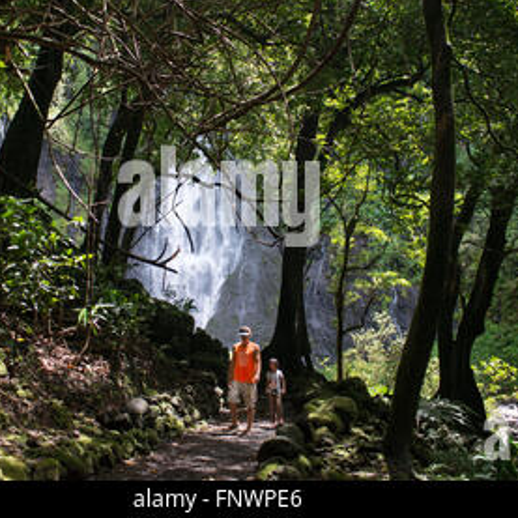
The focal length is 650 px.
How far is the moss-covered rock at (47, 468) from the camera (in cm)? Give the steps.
Endpoints: (33, 469), (62, 469)
Real size ~ 20.8 cm
Size in the image = 62 - 33 = 29 px
Distance = focal length * real size / size in the image = 650 * 20.8 / 29 = 466.2 cm
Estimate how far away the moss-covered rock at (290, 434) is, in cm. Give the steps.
Endpoints: (274, 432), (306, 441)
Real size ~ 36.1 cm
Size in the image = sqrt((306 - 274)**2 + (441 - 432)**2) = 33 px
Distance = focal length * real size / size in the image = 650 * 36.1 / 33 = 711.1 cm
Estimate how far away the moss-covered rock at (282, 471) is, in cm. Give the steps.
Endpoints: (255, 474), (302, 474)
Real size ~ 39.7 cm
Size in the image = 302 - 255 = 47 px
Distance = focal length * real size / size in the image = 650 * 39.7 / 47 = 549.0 cm
